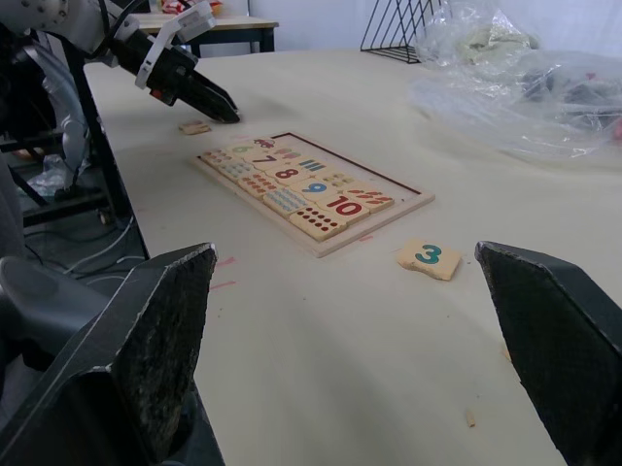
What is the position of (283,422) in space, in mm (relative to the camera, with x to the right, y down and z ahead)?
(-12, 78, 155)

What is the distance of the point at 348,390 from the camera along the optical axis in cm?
16.7

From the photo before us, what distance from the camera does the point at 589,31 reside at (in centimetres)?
69.9

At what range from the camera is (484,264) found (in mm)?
96

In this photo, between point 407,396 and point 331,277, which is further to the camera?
point 331,277

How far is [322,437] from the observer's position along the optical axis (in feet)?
0.494

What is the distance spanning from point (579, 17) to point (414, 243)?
75.1 cm

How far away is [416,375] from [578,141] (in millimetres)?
368

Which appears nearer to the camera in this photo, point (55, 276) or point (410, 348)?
point (410, 348)

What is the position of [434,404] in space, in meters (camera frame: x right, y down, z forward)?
(0.053, 0.074, 0.162)

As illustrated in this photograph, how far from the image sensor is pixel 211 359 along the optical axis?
18.1 cm

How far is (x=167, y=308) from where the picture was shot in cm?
7.1

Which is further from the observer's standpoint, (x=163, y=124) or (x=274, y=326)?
(x=163, y=124)

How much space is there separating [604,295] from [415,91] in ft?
1.785

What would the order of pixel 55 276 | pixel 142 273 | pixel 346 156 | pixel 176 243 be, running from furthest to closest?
1. pixel 55 276
2. pixel 346 156
3. pixel 176 243
4. pixel 142 273

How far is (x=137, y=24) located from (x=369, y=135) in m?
0.292

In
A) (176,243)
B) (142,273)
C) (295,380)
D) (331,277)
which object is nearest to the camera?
(142,273)

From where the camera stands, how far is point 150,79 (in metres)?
0.421

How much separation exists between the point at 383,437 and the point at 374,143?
0.320 meters

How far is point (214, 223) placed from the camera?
0.918 ft

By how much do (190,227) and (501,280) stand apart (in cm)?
22.9

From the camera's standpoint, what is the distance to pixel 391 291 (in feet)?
0.727

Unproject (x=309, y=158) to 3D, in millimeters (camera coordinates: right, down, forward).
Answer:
(-2, -71, 367)
